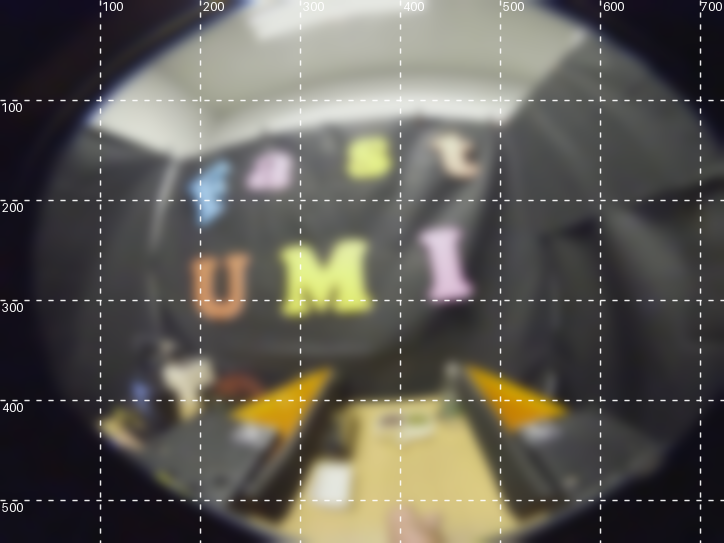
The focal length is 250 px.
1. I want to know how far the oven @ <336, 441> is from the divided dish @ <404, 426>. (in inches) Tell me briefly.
Around 8.8 inches.
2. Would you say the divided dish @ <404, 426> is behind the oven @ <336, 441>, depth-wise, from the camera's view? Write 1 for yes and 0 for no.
1
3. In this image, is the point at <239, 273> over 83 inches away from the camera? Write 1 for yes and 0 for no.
0
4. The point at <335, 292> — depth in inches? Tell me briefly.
The point at <335, 292> sits about 36.2 inches away.
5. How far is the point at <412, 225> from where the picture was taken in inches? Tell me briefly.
Around 36.1 inches.
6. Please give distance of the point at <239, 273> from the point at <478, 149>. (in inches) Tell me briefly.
Approximately 48.2 inches.
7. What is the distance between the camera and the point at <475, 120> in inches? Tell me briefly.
Around 36.8 inches.
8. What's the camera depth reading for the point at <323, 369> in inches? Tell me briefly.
33.6 inches or so.
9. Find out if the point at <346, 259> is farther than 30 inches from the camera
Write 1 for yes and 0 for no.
1
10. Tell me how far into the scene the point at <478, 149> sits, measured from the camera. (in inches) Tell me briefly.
35.5 inches from the camera.
